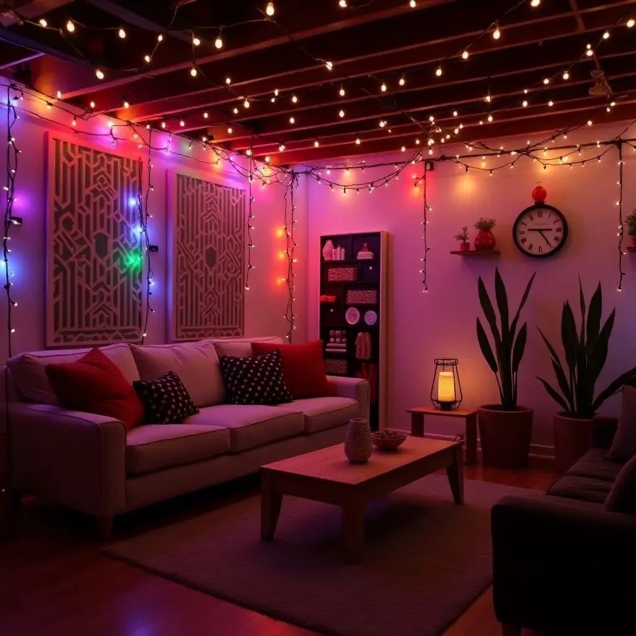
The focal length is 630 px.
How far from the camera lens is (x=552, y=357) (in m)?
4.74

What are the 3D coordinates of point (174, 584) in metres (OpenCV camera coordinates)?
(-0.60, 1.11, 2.61)

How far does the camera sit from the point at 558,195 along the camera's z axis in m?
4.99

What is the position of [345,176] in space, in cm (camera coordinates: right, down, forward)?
(27, -138, 611)

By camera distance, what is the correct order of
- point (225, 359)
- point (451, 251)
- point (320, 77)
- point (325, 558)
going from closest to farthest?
point (325, 558) < point (320, 77) < point (225, 359) < point (451, 251)

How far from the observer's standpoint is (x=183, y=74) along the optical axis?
3947 millimetres

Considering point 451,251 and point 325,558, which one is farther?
point 451,251

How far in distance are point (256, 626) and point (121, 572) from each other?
78cm

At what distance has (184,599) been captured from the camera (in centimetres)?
247

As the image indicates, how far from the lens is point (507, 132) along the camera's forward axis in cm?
498

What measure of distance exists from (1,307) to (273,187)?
2941mm

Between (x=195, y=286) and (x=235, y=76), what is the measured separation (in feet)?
5.74

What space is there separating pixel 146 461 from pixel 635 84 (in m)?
3.77

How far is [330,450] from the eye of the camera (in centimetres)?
350

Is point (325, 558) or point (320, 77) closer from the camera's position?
point (325, 558)

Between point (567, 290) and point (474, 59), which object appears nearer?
point (474, 59)

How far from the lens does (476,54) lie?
371 cm

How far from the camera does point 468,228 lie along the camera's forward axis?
541cm

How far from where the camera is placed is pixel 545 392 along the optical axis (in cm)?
500

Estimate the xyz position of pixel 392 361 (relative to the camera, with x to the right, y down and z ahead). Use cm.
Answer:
(69, 41, 581)

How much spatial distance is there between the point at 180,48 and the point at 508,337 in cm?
301

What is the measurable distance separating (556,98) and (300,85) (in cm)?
178

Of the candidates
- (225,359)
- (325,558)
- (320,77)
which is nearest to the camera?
(325,558)
